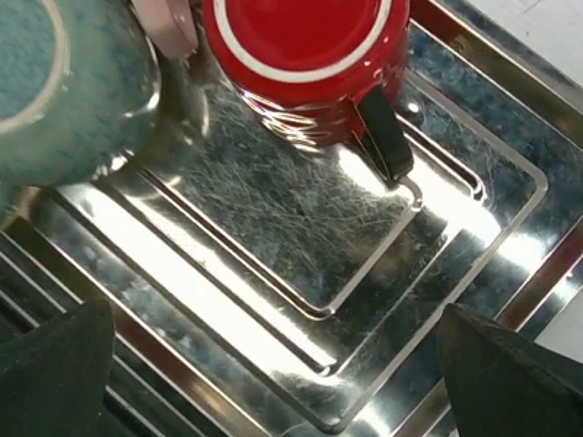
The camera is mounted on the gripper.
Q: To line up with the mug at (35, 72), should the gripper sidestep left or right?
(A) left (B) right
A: A
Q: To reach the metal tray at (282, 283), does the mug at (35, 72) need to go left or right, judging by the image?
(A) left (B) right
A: B
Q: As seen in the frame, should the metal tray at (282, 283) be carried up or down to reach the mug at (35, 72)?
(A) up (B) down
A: A
